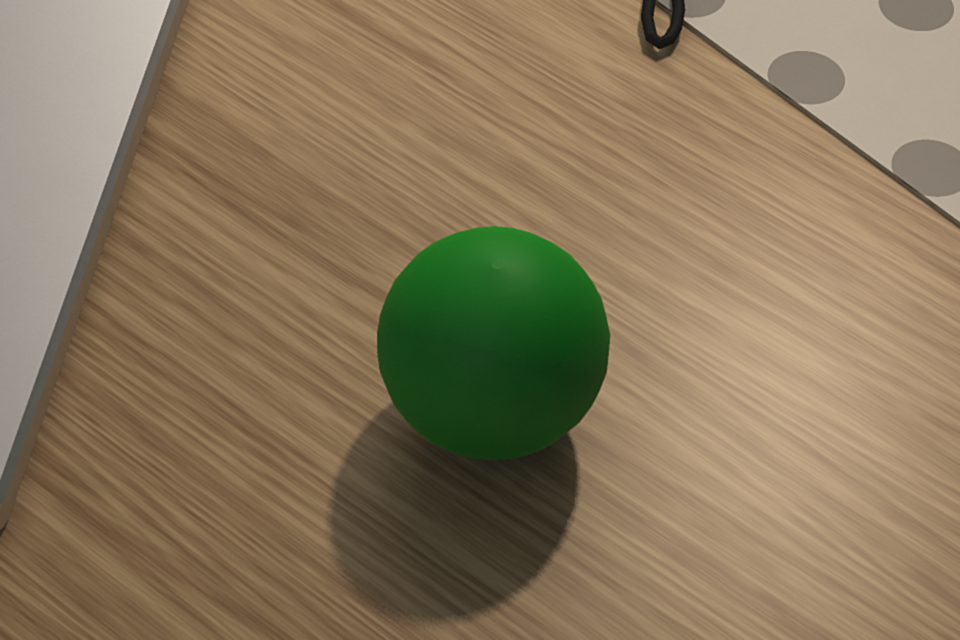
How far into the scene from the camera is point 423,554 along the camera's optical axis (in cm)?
59.3

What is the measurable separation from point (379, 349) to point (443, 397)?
0.080 ft

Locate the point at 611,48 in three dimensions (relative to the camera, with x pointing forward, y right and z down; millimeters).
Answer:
(712, 38, -78)

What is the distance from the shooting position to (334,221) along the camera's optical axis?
2.179 feet

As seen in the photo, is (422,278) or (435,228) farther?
(435,228)

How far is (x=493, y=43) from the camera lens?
71.2 centimetres

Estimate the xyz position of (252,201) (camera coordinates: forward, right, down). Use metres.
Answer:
(0.668, -0.062, -0.032)

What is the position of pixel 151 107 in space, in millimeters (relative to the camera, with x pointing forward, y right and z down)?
(688, -92, -59)

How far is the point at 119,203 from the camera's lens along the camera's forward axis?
666mm

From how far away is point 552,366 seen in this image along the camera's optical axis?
576 millimetres

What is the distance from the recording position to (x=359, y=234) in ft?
2.169

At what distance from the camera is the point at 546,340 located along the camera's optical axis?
574mm

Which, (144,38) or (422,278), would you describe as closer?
(422,278)

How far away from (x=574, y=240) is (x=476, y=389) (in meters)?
0.099

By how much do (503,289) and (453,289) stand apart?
12 mm

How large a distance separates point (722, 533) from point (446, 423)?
7.4cm

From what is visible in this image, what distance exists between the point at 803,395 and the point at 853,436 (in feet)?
0.057

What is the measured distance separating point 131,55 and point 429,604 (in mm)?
194

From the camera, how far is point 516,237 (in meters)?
0.589

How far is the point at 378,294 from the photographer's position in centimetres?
64.7

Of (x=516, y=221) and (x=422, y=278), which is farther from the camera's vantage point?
(x=516, y=221)
